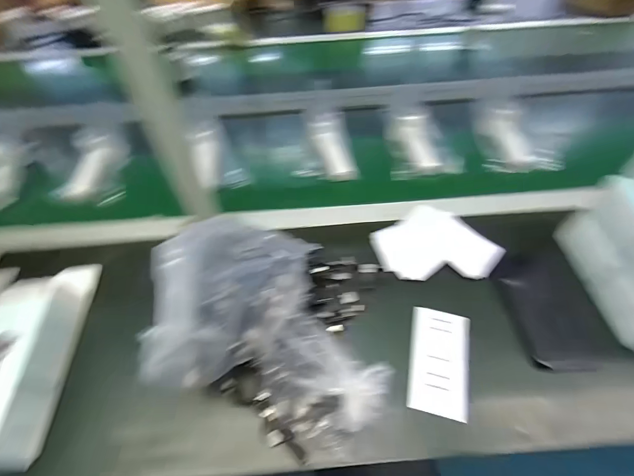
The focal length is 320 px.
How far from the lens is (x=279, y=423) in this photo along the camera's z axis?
1.060 ft

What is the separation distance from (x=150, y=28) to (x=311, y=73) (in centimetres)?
54.6

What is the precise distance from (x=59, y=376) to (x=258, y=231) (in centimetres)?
28.8

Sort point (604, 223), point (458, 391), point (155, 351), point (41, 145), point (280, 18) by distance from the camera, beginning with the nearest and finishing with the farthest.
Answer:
point (155, 351) → point (458, 391) → point (604, 223) → point (41, 145) → point (280, 18)

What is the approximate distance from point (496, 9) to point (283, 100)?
90.4 centimetres

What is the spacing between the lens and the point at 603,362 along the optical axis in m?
0.377

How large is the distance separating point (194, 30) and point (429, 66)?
792 mm

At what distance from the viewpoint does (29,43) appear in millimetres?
1238

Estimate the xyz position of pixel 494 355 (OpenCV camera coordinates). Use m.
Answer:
(0.217, 0.144, 0.395)

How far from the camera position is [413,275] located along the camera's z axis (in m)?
0.433

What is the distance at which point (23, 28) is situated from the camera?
1.207 meters

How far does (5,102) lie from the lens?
1212 millimetres

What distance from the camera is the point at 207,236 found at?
0.354 metres

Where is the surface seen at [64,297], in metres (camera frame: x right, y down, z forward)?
(-0.307, 0.072, 0.392)

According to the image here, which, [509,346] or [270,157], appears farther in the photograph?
[270,157]

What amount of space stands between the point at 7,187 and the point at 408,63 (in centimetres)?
119.2

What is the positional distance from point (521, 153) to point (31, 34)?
171.6 cm

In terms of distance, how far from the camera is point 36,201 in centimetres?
61.5

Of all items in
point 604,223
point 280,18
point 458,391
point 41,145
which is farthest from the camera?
point 280,18

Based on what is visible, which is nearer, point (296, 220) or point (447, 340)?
point (447, 340)

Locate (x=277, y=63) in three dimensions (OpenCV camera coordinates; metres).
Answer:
(-0.141, -0.627, 1.159)

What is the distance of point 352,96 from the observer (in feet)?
1.984

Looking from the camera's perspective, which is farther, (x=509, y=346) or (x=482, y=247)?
(x=482, y=247)
